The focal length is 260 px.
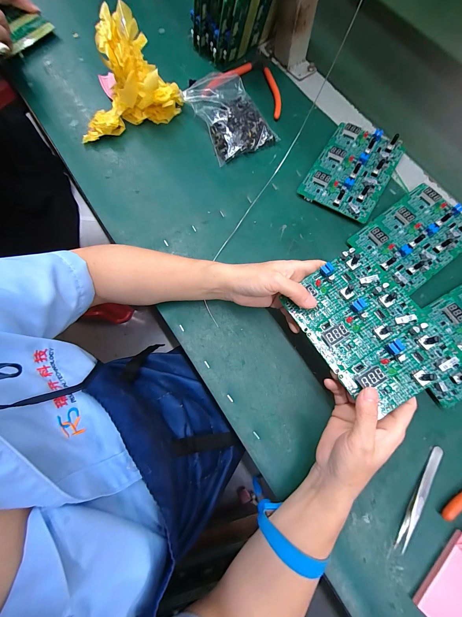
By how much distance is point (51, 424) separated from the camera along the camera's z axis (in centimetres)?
20.6

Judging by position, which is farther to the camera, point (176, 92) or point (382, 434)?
point (176, 92)

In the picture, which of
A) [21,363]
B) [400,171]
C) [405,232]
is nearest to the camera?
[21,363]

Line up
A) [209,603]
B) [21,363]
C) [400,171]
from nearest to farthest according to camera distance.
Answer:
[21,363] < [209,603] < [400,171]

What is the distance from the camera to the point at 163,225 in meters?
0.375

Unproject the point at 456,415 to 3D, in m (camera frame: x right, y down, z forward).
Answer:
(0.266, 0.126, 0.304)

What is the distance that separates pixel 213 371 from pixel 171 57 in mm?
536

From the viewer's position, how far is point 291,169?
39.7 cm

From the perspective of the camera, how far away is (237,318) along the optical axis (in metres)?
0.341

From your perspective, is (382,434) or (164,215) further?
(164,215)

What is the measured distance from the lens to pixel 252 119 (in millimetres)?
390

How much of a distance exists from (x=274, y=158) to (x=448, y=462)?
1.504ft

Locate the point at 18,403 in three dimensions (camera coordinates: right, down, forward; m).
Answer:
(-0.157, 0.070, 0.190)

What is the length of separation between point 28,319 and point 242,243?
0.858 feet

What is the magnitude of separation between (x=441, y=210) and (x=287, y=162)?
0.226 m

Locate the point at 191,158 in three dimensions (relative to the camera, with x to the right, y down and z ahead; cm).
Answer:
(-6.1, -23.4, 40.4)

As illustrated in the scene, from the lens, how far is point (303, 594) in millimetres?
234

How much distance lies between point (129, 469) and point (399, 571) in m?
0.299

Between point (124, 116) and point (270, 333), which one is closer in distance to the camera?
point (270, 333)

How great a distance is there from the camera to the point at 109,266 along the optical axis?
0.300m

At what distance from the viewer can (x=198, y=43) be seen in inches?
17.56

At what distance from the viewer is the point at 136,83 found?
37.0cm

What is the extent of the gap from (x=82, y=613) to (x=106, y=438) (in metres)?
0.106
